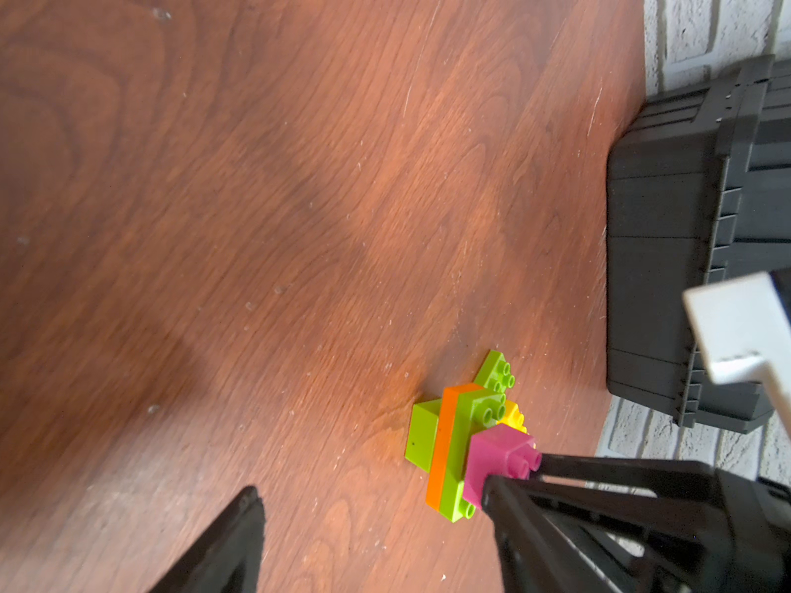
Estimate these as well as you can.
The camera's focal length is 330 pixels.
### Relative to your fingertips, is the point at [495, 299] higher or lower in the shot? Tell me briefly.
The point at [495, 299] is higher in the shot.

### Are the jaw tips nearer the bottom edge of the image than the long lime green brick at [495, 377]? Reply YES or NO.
YES.

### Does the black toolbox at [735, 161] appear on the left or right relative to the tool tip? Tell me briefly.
The answer is right.

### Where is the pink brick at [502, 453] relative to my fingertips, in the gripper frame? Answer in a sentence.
It's 0.061 metres right, 0.049 metres down and 0.055 metres forward in the gripper's frame.

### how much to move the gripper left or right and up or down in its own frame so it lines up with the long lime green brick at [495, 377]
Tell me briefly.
Move the gripper 0.085 metres right and 0.067 metres down.

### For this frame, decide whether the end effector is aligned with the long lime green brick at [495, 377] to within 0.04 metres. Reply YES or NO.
NO.

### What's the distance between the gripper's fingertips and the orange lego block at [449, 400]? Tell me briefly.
0.096 metres from the fingertips.

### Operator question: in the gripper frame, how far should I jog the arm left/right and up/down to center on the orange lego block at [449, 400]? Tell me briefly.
The gripper should go 0.038 metres right and 0.038 metres down.

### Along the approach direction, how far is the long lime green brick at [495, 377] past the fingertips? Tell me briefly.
About 0.134 metres, forward only.

